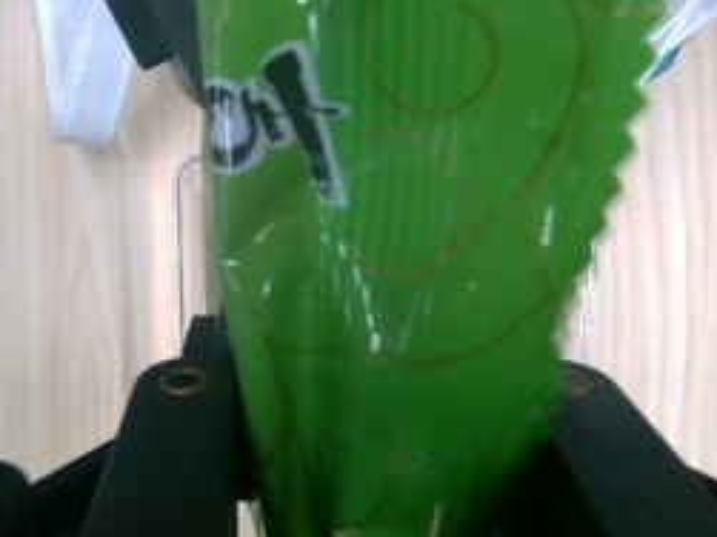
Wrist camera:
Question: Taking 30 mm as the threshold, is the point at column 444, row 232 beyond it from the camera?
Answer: Yes.

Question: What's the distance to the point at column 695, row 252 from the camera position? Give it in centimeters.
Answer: That's 33.1 cm.

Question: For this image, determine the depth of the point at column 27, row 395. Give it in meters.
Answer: Maybe 0.295 m.

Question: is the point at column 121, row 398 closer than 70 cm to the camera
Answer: Yes.

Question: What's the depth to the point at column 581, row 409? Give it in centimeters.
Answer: The point at column 581, row 409 sits about 7.6 cm away.

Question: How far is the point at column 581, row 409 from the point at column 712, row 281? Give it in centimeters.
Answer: Estimated: 30.0 cm.

